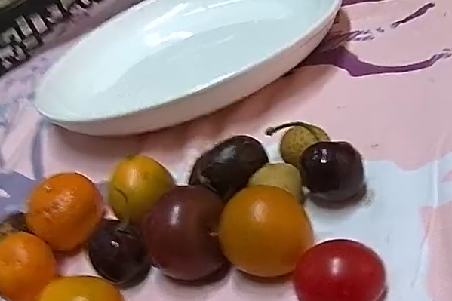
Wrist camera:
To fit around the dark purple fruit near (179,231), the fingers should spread 3.1 centimetres.
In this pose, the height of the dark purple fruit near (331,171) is 2.2 centimetres.
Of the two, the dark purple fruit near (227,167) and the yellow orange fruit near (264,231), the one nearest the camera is the yellow orange fruit.
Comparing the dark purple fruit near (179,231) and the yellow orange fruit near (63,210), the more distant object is the yellow orange fruit.
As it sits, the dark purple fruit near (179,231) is 3.1 centimetres tall.
